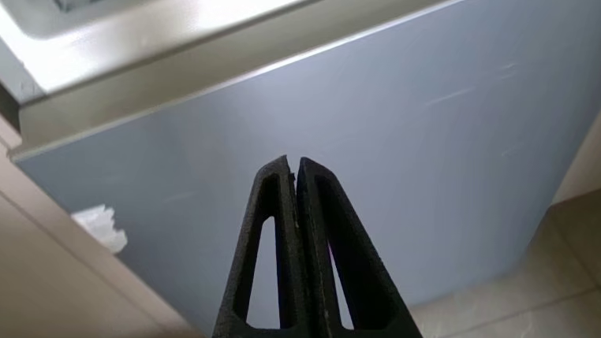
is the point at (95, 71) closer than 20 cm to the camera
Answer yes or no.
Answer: No.
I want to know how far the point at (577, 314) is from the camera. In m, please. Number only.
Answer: 1.040
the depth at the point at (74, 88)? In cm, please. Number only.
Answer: 45.6
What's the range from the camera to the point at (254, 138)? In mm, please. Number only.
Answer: 500
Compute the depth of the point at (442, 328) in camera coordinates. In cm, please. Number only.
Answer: 106.3
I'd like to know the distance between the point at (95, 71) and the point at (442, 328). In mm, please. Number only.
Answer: 877
